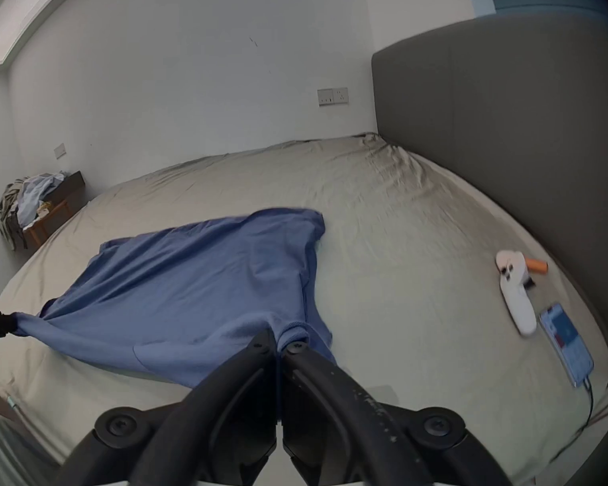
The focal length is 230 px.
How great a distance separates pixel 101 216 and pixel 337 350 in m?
1.139

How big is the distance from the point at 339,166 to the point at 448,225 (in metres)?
0.480

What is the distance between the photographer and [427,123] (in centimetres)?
66.7

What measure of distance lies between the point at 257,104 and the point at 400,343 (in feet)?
4.257

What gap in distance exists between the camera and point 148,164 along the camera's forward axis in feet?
4.019

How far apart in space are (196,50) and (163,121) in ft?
1.601

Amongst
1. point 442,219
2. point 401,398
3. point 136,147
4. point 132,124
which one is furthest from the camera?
point 136,147

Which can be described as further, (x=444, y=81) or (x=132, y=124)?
(x=132, y=124)

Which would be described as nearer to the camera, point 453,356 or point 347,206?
point 453,356

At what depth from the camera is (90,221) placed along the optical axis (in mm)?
738

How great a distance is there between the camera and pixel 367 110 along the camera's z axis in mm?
1147

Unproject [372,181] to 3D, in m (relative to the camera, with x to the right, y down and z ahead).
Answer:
(0.212, -0.186, 0.656)

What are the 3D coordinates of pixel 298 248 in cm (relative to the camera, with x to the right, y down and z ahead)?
(-0.9, 1.0, 39.6)

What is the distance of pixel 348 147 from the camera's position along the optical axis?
1025 millimetres

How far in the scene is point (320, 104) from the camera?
112.5cm

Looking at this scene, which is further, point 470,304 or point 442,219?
point 442,219

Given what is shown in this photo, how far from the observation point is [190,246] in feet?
1.419

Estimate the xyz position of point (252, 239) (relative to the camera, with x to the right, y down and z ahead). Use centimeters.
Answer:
(-10.3, -0.7, 44.0)

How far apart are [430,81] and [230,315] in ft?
2.836

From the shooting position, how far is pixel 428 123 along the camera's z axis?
65.9cm

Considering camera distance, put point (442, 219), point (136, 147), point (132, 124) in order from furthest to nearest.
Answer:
point (136, 147) > point (132, 124) > point (442, 219)

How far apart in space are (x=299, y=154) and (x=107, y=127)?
1380mm

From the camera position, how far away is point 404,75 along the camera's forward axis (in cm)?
69.2
